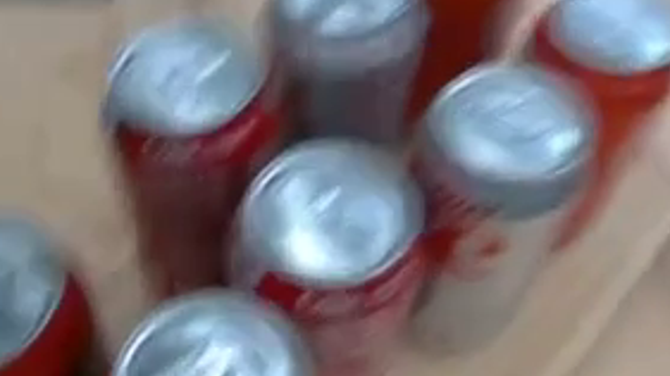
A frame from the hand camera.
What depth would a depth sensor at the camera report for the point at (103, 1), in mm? 555
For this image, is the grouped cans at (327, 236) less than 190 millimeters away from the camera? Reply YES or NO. NO.
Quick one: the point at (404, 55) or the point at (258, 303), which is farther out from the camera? point at (404, 55)
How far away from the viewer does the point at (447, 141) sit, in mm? 274
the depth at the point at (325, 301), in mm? 236
